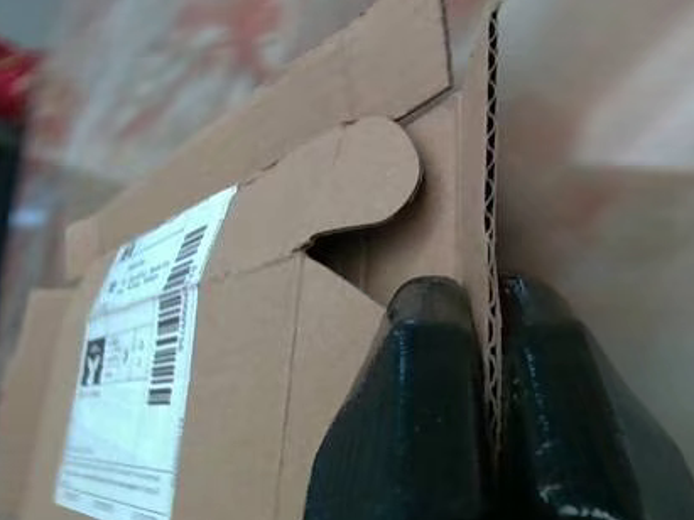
Please report the distance between the lens and the spot at pixel (679,232). Answer in millimeters. Roughly is fine. Number only. 80
How far is the spot at pixel (399,44) from me, looking through this camera (millimeters)? Roughly is fine. Number only. 131
depth of the spot at pixel (458,336)
Answer in millimeters. Roughly is fine. Number only. 77
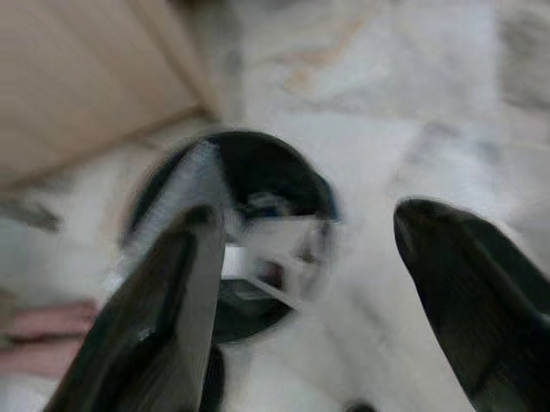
Please report the distance between the lens and the spot at pixel (361,378). Answer in millimeters. Roughly is fine. Number only. 596
How far is the spot at pixel (456,40) from me, looking through this camera (millimeters)? Roughly is fine. Number only. 776
depth of the spot at pixel (125,59)
Answer in millimeters. Roughly is fine. Number only. 585
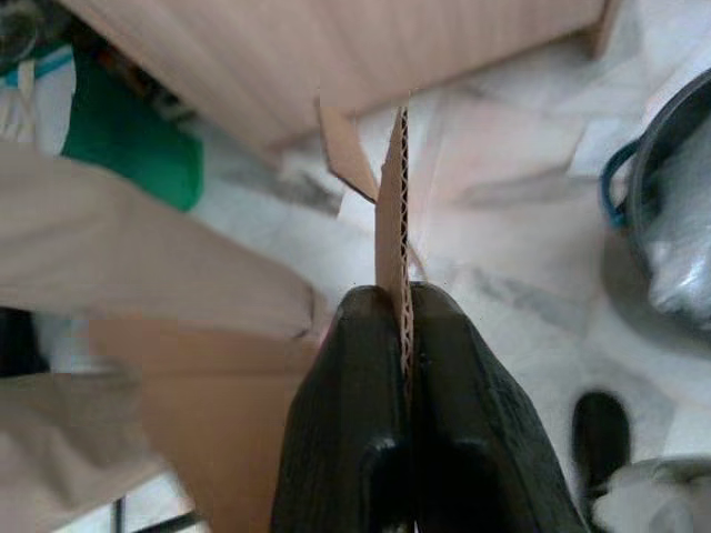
Please report the distance between the lens and the spot at pixel (480,354). Answer in millimeters. Roughly is fine. Number only. 67
How far is the spot at pixel (636,21) from me, looking through this camera (millimeters)? Roughly is fine. Number only. 690
depth of the spot at pixel (226,219)
Answer in millimeters. Roughly is fine. Number only. 870
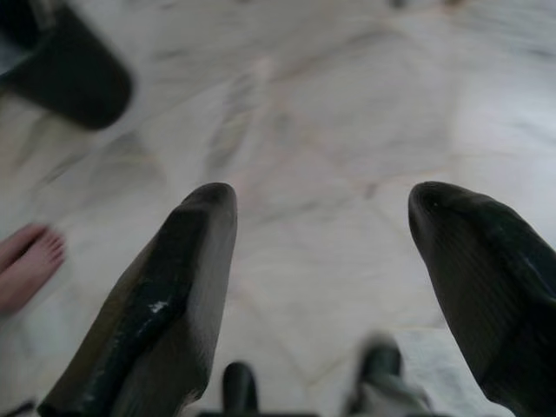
Please report the distance between the lens and the spot at pixel (293,327). Answer in millimeters. Roughly is fine. Number only. 619
How far is the spot at pixel (291,139) from me, looking through this camera (millimeters)? Roughly is fine. Number only. 783
depth of the spot at pixel (212,142)
Answer in millimeters. Roughly is fine. Number only. 818
